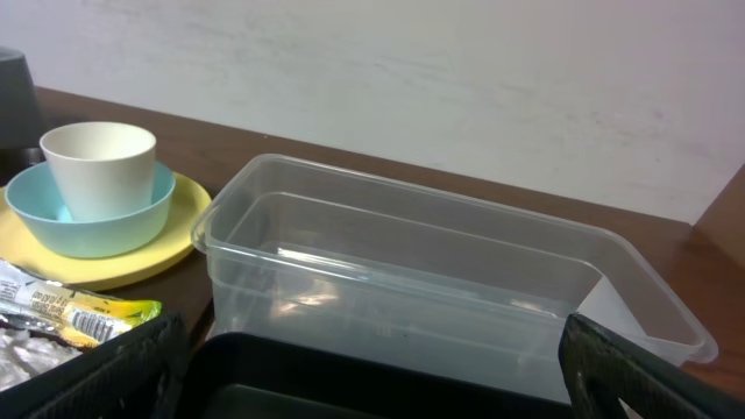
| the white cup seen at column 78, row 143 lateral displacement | left: 23.8 centimetres |
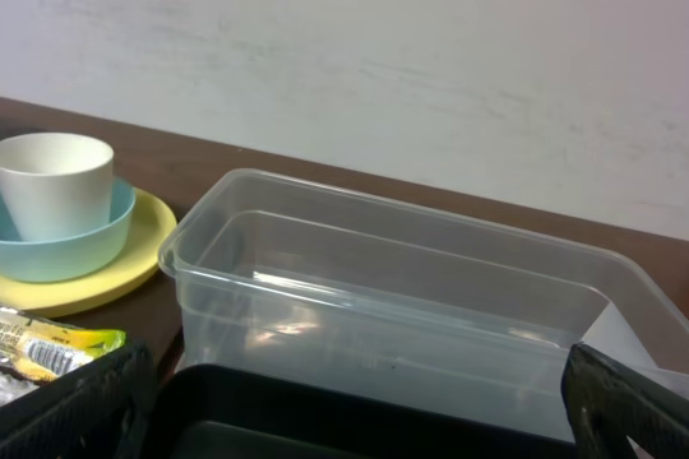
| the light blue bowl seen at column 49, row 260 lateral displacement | left: 21.7 centimetres |
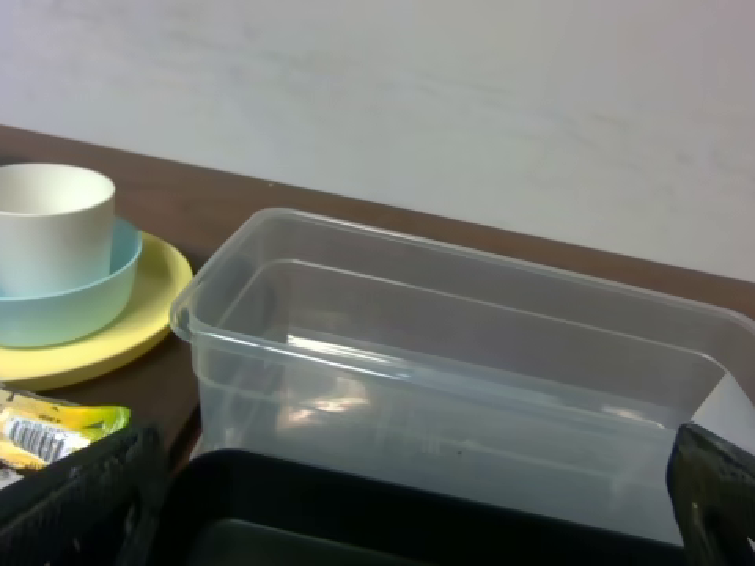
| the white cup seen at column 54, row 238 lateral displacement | left: 20.4 centimetres |
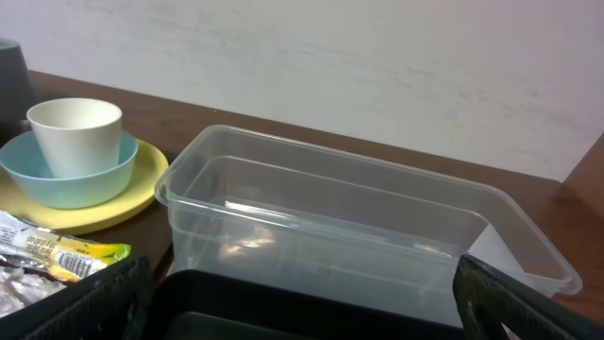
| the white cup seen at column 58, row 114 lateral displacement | left: 24.1 centimetres |
